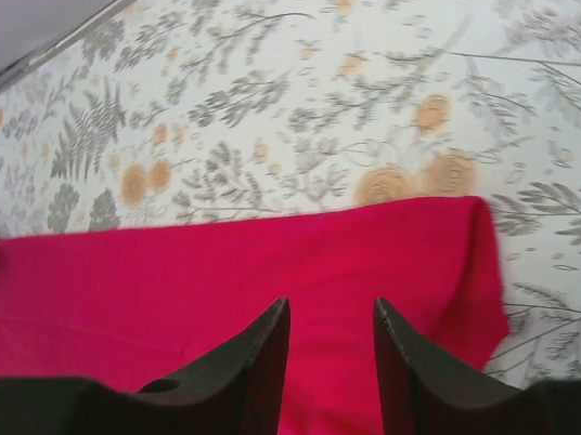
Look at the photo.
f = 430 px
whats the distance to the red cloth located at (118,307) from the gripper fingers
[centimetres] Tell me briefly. Something like 31.6 cm.
